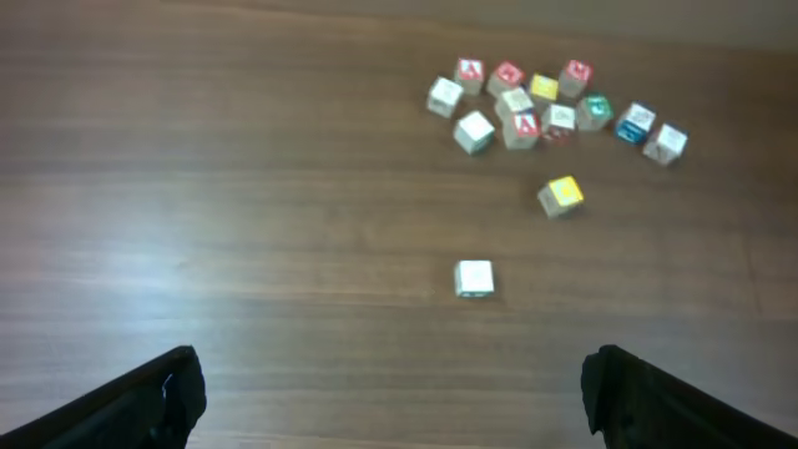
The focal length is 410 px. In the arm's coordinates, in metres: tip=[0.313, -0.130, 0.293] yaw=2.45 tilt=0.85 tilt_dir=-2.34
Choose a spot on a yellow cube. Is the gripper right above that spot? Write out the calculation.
Yellow cube: at (561, 196)
Going straight down, the gripper lands at: (368, 387)
Gap right in the image ≈ 0.201 m
Gap up in the image ≈ 0.193 m
Image right, in the arm's axes = (cos(yaw), sin(yaw)) = (cos(2.45), sin(2.45)) = (-0.770, 0.638)
Image up, in the arm's axes = (-sin(yaw), cos(yaw)) = (-0.638, -0.770)
Move = gap right × image right + gap up × image up = 0.201 × (-0.770, 0.638) + 0.193 × (-0.638, -0.770) = (-0.278, -0.020) m
Goal = tip + move = (0.313, -0.130) + (-0.278, -0.020) = (0.035, -0.150) m
Length of the move = √((-0.278)² + (-0.020)²) = 0.279 m
Lined up (within 0.02 m)? 0.279 ≥ 0.02, so no
